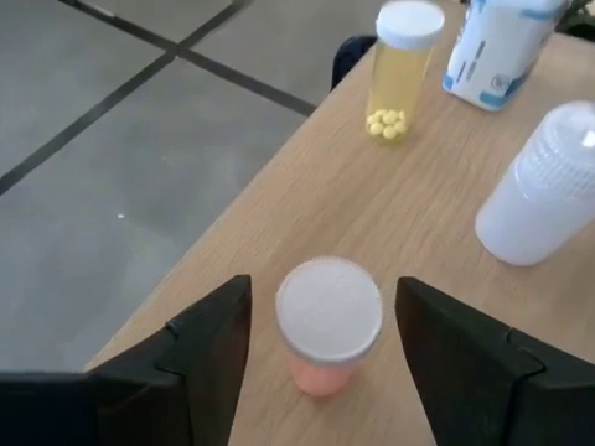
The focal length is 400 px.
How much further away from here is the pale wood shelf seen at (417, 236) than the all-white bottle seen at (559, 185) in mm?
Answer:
47 millimeters
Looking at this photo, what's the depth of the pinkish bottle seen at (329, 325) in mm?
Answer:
90 millimeters
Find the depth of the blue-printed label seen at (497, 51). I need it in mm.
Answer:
191 millimeters
